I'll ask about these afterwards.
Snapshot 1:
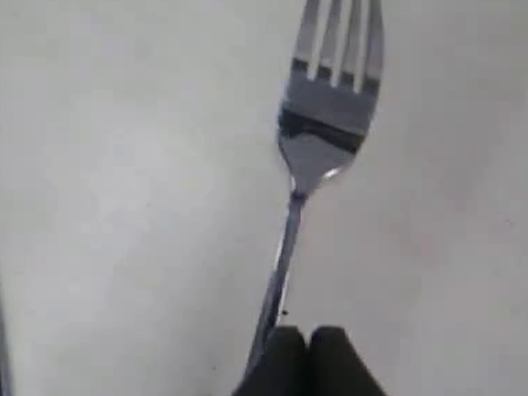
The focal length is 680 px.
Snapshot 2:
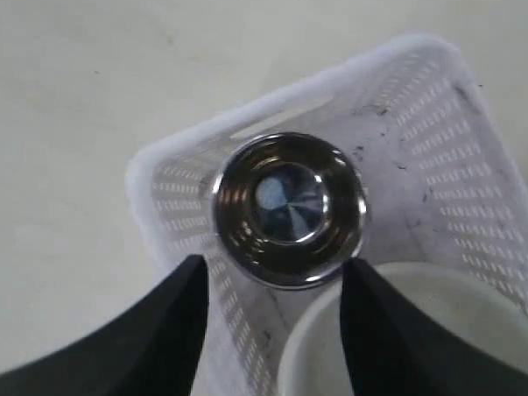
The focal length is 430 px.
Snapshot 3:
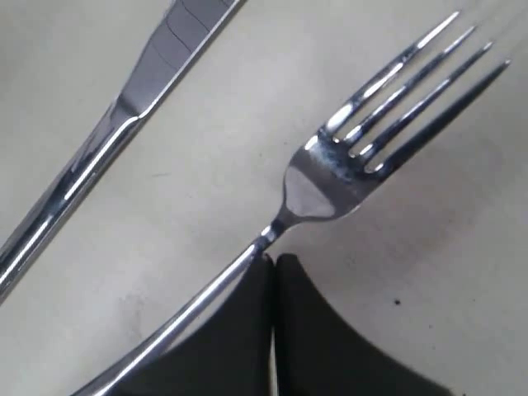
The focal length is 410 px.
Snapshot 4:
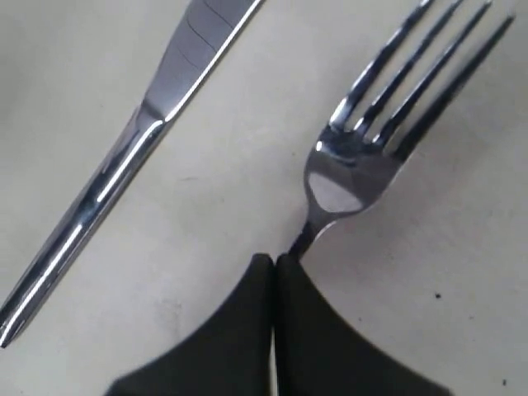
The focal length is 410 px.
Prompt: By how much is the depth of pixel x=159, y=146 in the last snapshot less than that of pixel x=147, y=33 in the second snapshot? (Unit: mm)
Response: 131 mm

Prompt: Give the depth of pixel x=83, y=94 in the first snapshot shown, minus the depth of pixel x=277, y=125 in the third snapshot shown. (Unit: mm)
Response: 72 mm

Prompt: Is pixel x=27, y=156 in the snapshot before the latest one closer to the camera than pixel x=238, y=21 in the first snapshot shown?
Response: yes

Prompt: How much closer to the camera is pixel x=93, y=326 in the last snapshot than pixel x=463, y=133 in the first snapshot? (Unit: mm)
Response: 55 mm

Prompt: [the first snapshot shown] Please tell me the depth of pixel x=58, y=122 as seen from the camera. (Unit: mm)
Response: 199 mm

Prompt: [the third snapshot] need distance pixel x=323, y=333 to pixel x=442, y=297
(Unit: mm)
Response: 66 mm

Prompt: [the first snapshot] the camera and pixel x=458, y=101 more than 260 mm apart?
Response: no

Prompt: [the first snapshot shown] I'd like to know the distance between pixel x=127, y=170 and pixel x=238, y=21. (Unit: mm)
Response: 56 mm

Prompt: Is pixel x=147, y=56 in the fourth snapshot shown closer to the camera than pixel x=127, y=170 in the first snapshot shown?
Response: yes

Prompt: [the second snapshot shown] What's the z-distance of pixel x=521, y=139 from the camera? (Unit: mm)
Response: 256 mm

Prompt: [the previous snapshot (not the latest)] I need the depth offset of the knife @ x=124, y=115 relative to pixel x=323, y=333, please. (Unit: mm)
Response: 60 mm

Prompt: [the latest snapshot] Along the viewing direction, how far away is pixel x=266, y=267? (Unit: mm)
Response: 108 mm

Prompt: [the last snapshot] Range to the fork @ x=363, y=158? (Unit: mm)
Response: 120 mm

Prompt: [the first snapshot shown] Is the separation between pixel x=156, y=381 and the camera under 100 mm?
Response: no

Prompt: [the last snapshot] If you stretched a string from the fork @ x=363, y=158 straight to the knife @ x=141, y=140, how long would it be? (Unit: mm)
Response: 71 mm

